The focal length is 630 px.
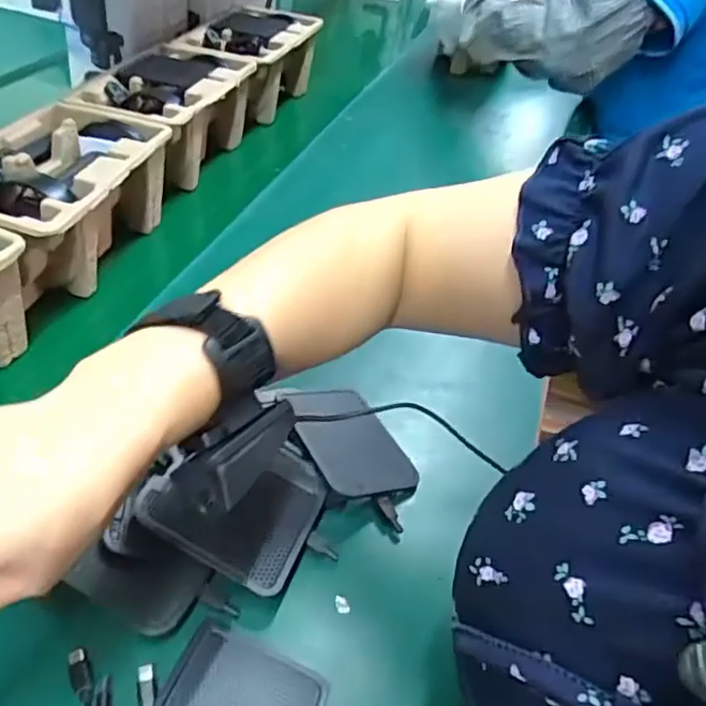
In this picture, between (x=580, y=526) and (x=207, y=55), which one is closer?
(x=580, y=526)

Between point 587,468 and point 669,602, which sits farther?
point 587,468

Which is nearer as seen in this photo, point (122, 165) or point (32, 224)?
point (32, 224)

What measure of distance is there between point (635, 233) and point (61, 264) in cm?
47.3

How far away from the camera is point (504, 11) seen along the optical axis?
845 mm

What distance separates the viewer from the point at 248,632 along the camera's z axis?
361mm

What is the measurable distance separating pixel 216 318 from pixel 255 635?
0.658 feet

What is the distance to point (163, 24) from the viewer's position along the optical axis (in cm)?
88.3

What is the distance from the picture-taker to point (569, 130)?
1.015 meters

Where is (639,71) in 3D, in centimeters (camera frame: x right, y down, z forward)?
(37.3, -37.9, 89.8)

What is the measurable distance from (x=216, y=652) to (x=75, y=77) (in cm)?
86.2

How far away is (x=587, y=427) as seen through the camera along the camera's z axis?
26.6 cm

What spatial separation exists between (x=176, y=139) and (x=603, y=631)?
0.601m

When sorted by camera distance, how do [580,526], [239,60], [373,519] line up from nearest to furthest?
[580,526] < [373,519] < [239,60]

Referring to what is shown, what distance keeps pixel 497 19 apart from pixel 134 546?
855 millimetres

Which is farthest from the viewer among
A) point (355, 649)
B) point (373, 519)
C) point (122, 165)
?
point (122, 165)

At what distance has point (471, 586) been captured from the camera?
0.863ft

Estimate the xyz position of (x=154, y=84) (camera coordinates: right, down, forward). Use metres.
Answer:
(-0.235, -0.317, 0.702)

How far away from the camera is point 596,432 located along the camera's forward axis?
261 mm

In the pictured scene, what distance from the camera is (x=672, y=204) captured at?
9.95 inches

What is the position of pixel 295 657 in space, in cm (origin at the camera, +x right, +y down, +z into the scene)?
(-3.5, 17.0, 35.7)

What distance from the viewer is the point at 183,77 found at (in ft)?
2.342

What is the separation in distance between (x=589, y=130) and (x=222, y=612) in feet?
2.983
